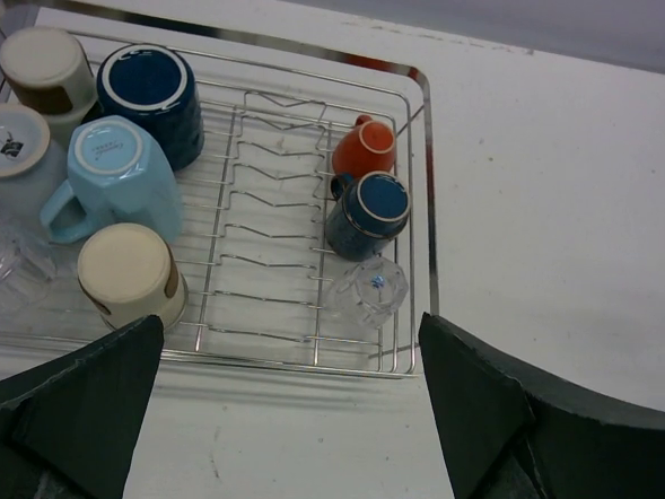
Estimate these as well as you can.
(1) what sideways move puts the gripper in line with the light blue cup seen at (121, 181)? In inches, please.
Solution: 5.0 inches left.
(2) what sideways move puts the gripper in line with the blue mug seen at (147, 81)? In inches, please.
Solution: 5.1 inches left.
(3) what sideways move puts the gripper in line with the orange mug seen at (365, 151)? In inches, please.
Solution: 2.5 inches right.
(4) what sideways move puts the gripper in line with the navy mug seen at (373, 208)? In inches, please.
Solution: 2.5 inches right.
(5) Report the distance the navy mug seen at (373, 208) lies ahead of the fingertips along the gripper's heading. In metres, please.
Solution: 0.213 metres.
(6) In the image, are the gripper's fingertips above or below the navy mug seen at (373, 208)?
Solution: Below.
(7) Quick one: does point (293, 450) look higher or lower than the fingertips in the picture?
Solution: Lower.
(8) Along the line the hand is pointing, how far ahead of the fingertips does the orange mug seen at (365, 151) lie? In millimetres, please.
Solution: 296 millimetres.
